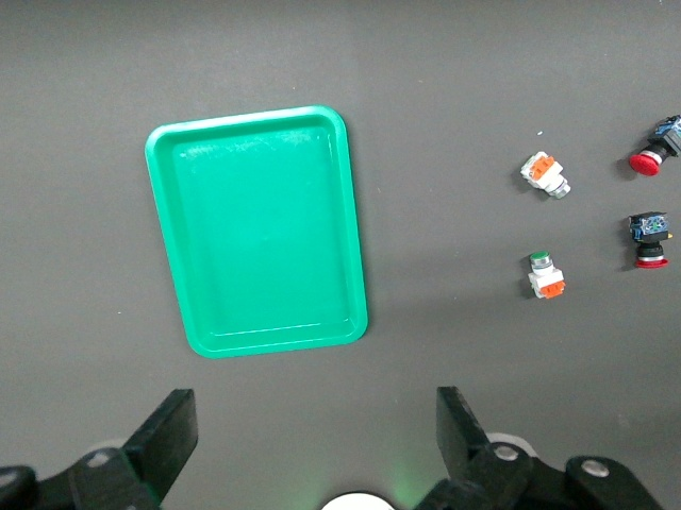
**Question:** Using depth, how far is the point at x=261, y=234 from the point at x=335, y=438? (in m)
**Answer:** 0.355 meters

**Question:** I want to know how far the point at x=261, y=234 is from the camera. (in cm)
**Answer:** 58.6 centimeters

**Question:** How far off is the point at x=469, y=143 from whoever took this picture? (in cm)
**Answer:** 56.0 centimeters

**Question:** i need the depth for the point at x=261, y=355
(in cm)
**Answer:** 63.4 centimeters

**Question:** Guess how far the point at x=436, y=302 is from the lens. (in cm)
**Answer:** 61.5 centimeters

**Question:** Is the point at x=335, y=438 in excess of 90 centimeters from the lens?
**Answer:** no

